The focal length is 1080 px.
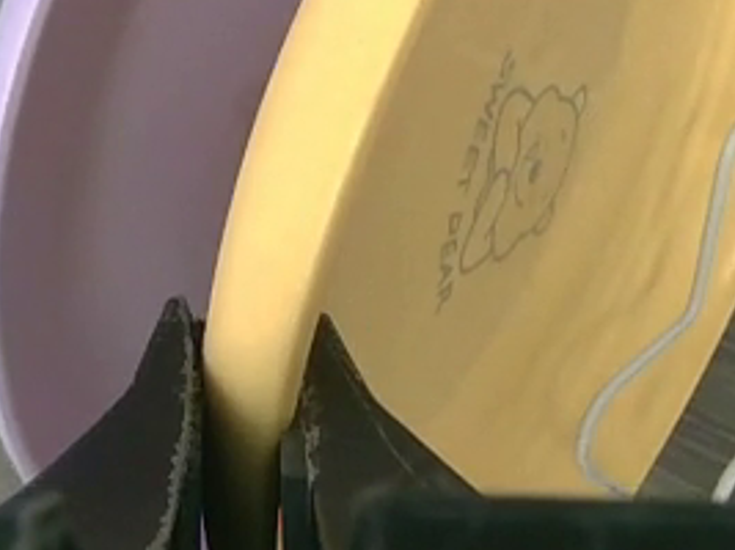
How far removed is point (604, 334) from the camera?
0.773ft

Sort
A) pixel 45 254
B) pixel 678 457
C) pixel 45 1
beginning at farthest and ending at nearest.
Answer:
1. pixel 678 457
2. pixel 45 254
3. pixel 45 1

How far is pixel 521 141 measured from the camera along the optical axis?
187mm

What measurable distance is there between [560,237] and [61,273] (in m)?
0.094

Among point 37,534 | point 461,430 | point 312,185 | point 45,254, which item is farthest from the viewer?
point 461,430

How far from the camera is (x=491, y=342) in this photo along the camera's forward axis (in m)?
0.206

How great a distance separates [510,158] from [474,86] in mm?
23

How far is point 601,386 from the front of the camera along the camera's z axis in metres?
0.241

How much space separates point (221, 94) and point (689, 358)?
0.414 feet

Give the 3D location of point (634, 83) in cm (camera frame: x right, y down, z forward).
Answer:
(5.1, -3.7, 21.2)

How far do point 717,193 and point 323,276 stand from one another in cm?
15.9

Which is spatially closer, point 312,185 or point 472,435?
point 312,185

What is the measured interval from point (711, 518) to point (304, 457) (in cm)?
6.1

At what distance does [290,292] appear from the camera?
0.105 m

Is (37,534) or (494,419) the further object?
(494,419)

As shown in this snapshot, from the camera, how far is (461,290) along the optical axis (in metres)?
0.189

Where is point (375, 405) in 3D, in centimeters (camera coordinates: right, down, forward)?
(0.1, 1.3, 10.9)

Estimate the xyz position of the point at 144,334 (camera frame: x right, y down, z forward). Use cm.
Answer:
(-4.4, 1.1, 20.9)

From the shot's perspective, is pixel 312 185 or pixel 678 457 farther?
pixel 678 457

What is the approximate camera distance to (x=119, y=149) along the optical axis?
0.190 meters

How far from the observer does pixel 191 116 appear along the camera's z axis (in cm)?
20.1

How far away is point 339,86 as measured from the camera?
4.12 inches

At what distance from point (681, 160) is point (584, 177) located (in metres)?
0.034
